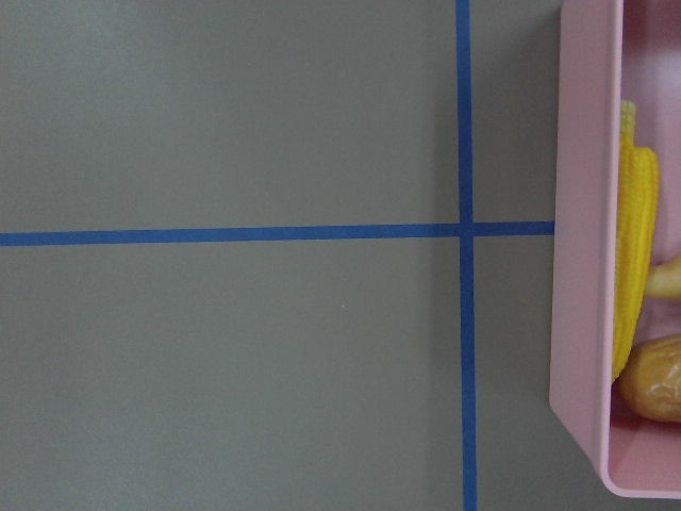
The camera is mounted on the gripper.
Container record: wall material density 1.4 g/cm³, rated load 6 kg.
Distance of pixel 360,261 from the lens? Answer in cm.
Answer:
36.8 cm
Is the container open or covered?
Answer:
Open
Which is at less depth: pixel 155,54 or the potato @ 655,383?
Answer:
the potato @ 655,383
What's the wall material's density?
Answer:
The wall material's density is 1.4 g/cm³.
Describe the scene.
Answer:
A gray surface is divided by two crossing strips of blue tape. On the right, partly cut off by the frame, is a pink bin holding yellow corn-like pieces, a shiny brown rounded item and part of a pale beige object. The rest of the surface is clear.
Tell me the distance from the viewpoint to pixel 40,150. Answer in cm.
Answer:
37.7 cm
Work out how far the point @ 637,256 is from the camera's viewpoint. Answer in cm.
Answer:
31.3 cm
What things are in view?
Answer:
Pink bin, yellow corn-like items, brown rounded item, pale beige object, blue tape, gray surface
